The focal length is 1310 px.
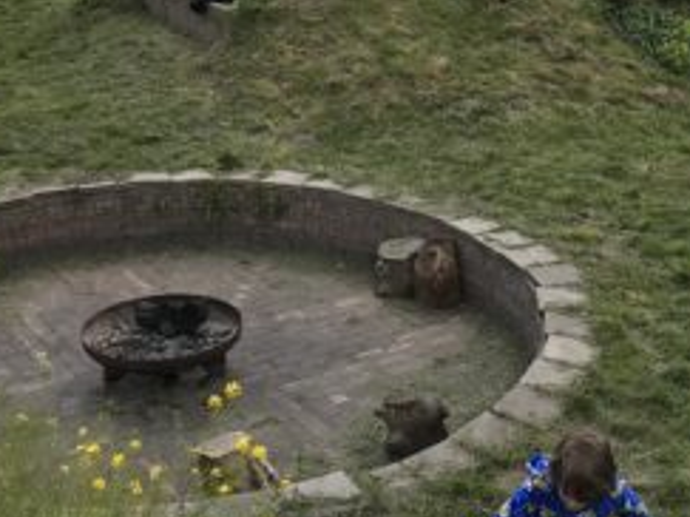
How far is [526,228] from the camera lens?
6.90 meters

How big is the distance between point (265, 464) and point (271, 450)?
21.8 inches

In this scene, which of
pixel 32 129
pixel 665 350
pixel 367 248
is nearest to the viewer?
pixel 665 350

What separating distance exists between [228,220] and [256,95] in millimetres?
1614

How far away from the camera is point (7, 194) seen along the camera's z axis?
7600mm

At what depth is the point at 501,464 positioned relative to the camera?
15.5 feet

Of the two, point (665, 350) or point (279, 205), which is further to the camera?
point (279, 205)

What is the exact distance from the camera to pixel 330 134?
8.44m

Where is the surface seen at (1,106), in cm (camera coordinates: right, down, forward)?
(-237, -107, 932)

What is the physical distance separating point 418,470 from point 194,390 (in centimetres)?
161

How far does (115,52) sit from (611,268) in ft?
17.7

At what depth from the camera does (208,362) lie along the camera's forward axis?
600cm

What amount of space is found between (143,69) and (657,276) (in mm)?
5014

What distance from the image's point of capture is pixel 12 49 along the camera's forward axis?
10909mm

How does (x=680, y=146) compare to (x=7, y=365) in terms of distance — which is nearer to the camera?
(x=7, y=365)

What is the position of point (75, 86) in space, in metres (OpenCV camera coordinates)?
(-1.97, -1.27, 9.78)

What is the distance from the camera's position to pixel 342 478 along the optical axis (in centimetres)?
463

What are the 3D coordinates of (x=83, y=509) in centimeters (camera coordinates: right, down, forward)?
(-64, 61, 340)

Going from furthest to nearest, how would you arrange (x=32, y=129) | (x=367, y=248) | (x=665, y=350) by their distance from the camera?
(x=32, y=129) > (x=367, y=248) > (x=665, y=350)

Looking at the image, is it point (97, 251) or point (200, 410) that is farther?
point (97, 251)

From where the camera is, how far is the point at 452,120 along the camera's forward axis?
8.47 m

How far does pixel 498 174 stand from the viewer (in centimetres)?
770

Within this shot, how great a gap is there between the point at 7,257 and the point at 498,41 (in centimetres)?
380
